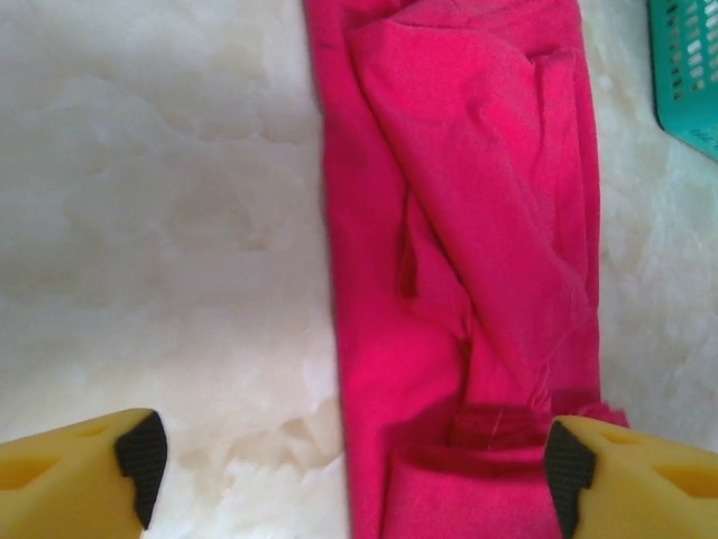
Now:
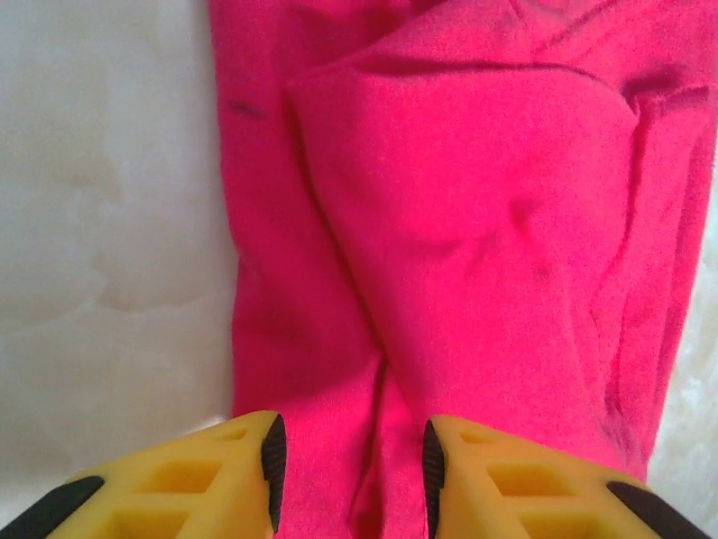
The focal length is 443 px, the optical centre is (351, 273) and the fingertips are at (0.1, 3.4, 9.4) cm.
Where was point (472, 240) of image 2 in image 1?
[448, 121]
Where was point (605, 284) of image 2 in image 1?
[535, 166]
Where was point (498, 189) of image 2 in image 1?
[458, 93]
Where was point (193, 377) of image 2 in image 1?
[304, 183]
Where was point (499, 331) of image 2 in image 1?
[471, 171]
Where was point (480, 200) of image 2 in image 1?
[449, 99]
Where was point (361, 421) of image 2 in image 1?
[398, 218]
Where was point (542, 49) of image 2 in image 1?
[471, 22]
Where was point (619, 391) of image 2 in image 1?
[563, 249]
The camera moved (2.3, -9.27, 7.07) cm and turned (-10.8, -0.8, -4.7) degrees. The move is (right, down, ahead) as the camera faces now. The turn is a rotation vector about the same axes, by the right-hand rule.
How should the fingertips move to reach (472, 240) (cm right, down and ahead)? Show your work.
Match in image 1: (448, 121)
Lens distortion: small
With the camera's turn undone = (448, 121) rotated by (10.8, 0.8, 4.7) degrees = (480, 29)
Parallax in y = 29 − 240 = -211 px
Pixels from centre = 29 − 273 = -244 px
Depth = (focal length × move down − pixels from centre × move ahead) / parallax = (443 × (-9.27) − (-244) × 7.07) / (-211) = (-4106.61 − (-1725.08)) / (-211) = -2381.53 / (-211) = 11.3 cm
Right of the camera = (x − centre x) × depth / focal length = (472 − 351) × 11.3 / 443 = 3.1 cm
Down from the camera = (y − centre y) × depth / focal length = (240 − 273) × 11.3 / 443 = -0.8 cm
From the fingertips = (right, down, depth) − fingertips = (3.1, -0.8, 11.3) − (0.1, 3.4, 9.4) = (3.0, -4.2, 1.9) cm
Would closing now pinch that exact spot? no
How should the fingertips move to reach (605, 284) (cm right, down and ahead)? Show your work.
Match in image 1: (535, 166)
Lens distortion: small
With the camera's turn undone = (535, 166) rotated by (10.8, 0.8, 4.7) degrees = (567, 89)
Parallax in y = 89 − 284 = -195 px
Pixels from centre = 89 − 273 = -184 px
Depth = (focal length × move down − pixels from centre × move ahead) / parallax = (443 × (-9.27) − (-184) × 7.07) / (-195) = (-4106.61 − (-1300.88)) / (-195) = -2805.73 / (-195) = 14.4 cm
Right of the camera = (x − centre x) × depth / focal length = (605 − 351) × 14.4 / 443 = 8.3 cm
Down from the camera = (y − centre y) × depth / focal length = (284 − 273) × 14.4 / 443 = 0.4 cm
From the fingertips = (right, down, depth) − fingertips = (8.3, 0.4, 14.4) − (0.1, 3.4, 9.4) = (8.2, -3.0, 5.0) cm
Would closing now pinch that exact spot? no
